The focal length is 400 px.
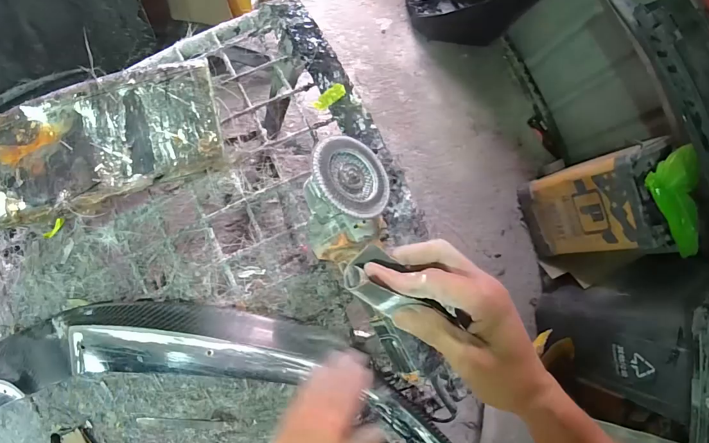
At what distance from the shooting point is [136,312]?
40.9 centimetres

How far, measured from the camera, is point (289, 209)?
47.9 cm

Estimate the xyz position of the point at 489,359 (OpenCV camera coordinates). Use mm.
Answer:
(86, 81, 224)

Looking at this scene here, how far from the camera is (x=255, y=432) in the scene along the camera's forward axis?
0.435 metres

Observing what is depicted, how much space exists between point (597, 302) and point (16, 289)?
155.4cm

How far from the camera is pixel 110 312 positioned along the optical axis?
1.318 ft

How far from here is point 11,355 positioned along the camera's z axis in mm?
364

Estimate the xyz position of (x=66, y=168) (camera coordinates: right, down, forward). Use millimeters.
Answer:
(-248, -58, 278)

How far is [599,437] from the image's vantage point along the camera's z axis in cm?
22.5

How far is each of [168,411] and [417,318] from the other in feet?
1.225

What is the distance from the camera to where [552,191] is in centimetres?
135.8

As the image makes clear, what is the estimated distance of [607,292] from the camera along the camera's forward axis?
3.922ft

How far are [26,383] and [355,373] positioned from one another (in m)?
0.437

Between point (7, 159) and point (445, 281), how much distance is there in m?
0.374

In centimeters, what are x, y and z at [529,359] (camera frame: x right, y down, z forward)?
(11.9, 8.3, 22.9)

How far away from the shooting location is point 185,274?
0.453 meters

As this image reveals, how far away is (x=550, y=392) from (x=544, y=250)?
4.621 ft

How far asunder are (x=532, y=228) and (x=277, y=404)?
1.397m
